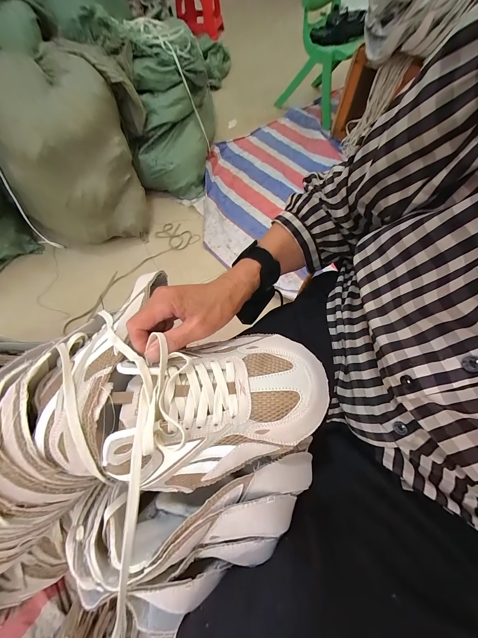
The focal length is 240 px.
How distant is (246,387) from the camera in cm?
21.5

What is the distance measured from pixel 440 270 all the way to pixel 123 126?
1121 mm

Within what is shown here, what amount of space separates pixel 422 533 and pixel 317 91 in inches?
70.75

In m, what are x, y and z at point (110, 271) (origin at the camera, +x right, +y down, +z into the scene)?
(-0.461, -0.170, 0.860)

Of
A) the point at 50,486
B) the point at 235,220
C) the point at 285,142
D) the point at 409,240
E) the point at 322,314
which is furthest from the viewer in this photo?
the point at 285,142

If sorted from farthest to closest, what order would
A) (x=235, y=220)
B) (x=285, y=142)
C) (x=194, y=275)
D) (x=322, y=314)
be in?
1. (x=285, y=142)
2. (x=235, y=220)
3. (x=194, y=275)
4. (x=322, y=314)

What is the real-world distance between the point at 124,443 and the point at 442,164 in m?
0.32

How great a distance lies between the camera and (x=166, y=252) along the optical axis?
916mm

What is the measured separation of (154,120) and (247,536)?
116.9 centimetres

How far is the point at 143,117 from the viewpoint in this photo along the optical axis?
0.86m

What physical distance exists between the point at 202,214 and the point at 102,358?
2.868 feet

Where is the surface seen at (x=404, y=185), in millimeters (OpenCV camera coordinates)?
(137, -111, 199)

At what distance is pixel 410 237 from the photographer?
0.19 meters

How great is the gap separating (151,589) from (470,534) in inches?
11.27

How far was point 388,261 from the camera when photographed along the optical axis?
8.51 inches

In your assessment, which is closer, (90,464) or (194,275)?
(90,464)

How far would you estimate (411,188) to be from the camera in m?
0.19

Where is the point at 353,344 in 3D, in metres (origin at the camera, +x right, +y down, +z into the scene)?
(0.130, 0.029, 0.271)

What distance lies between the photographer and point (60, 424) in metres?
0.21

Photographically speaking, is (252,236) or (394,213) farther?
(252,236)

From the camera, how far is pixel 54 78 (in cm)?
68.0

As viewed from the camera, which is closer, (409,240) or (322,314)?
(409,240)

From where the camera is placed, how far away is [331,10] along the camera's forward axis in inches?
41.07
